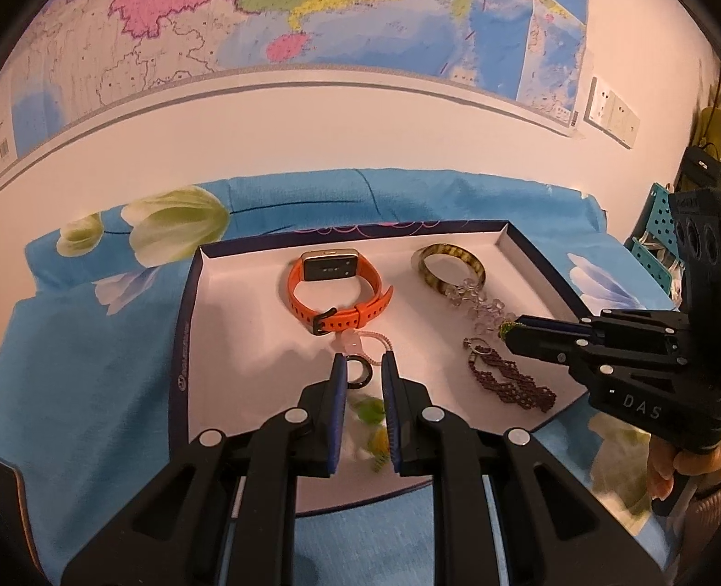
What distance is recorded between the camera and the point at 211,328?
0.565ft

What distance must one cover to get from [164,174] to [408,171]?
0.264 meters

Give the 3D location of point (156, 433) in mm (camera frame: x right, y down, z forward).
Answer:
(-119, 83, 117)

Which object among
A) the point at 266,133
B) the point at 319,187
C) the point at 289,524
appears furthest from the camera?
the point at 319,187

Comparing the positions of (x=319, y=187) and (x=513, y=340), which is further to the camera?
(x=319, y=187)

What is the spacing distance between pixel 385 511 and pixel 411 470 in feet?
0.243

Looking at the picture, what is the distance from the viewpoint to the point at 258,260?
0.211 m

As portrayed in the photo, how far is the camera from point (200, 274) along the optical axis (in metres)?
0.185

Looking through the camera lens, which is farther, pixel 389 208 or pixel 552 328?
pixel 389 208

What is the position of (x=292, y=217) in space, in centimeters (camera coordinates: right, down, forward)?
(-6.8, -7.5, 26.9)

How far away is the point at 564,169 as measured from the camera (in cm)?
35.2

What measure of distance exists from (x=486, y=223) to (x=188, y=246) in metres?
0.304

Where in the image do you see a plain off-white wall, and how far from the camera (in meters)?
(314, 131), 0.241 meters

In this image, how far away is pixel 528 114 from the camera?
0.893ft

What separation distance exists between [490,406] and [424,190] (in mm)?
235

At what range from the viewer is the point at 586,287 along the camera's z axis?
249mm

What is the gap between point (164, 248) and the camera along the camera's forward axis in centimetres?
23.9

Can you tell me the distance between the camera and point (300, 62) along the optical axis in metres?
0.187
